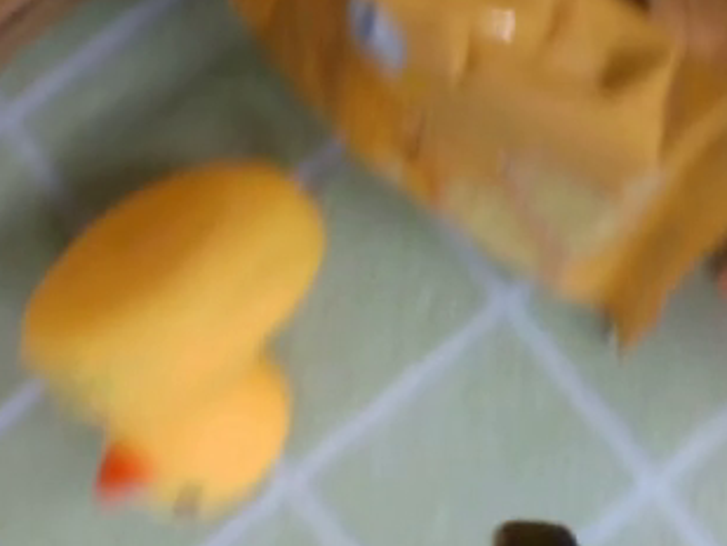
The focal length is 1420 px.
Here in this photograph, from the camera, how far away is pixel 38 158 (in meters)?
0.246

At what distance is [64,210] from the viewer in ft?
0.804

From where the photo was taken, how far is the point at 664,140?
0.203 m

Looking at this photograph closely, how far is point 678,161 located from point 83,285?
0.090m

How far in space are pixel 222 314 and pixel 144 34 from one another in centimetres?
6.3

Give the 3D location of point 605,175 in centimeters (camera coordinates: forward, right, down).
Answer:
(20.7, 3.6, -1.4)

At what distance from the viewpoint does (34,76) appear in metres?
0.247

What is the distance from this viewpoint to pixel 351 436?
240mm

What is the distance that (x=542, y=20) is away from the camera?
0.198 m

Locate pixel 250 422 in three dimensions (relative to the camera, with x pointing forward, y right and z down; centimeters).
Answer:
(21.9, -1.7, 2.3)

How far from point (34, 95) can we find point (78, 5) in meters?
0.017

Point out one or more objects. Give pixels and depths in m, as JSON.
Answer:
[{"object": "yellow toy duck", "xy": [175, 328], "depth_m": 0.206}, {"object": "yellow packet", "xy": [495, 95], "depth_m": 0.203}]

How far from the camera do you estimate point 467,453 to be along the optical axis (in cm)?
23.8

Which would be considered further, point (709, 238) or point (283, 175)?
point (283, 175)

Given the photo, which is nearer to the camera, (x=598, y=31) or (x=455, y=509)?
(x=598, y=31)

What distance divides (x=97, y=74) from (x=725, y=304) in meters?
0.114

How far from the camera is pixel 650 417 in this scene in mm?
237
